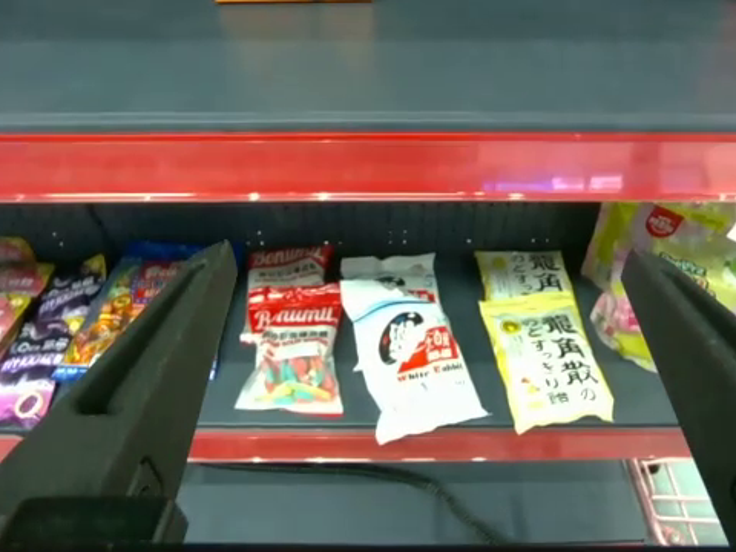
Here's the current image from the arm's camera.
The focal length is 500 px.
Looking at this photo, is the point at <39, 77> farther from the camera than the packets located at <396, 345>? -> no
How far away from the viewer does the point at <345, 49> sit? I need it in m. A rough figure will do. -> Along the camera's viewing axis, the point at <345, 49> is 0.35 meters out.
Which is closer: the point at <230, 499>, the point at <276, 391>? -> In the depth comparison of the point at <230, 499> and the point at <276, 391>, the closer one is the point at <276, 391>.
